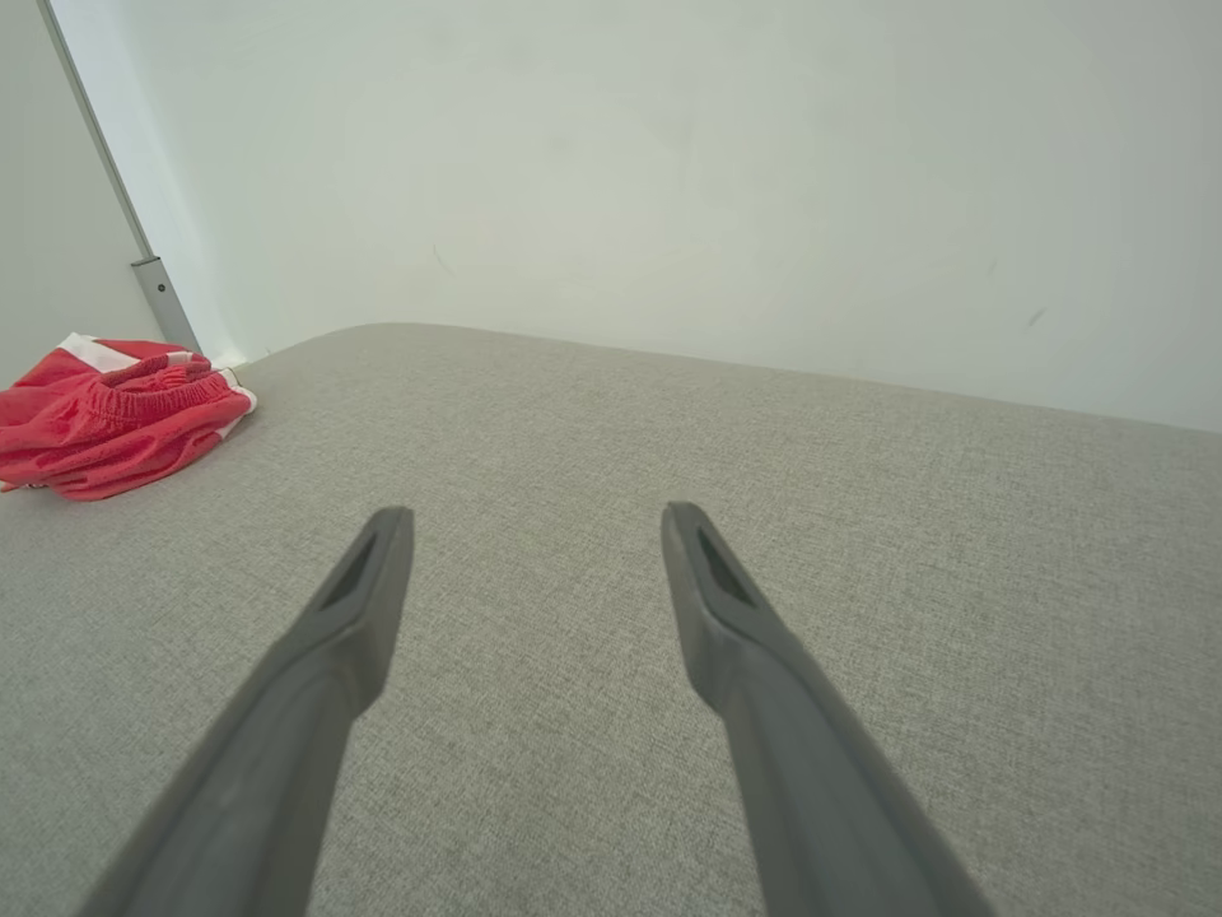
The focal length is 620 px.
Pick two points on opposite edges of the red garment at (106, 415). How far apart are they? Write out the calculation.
Physical size ≈ 15.0 cm
Edge pixels: (5, 482), (199, 354)
Size in the image = √((199 − 5)² + (482 − 354)²) = 232 px
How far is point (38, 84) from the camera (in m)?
0.775
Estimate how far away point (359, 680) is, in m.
0.083
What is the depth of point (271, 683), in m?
0.072
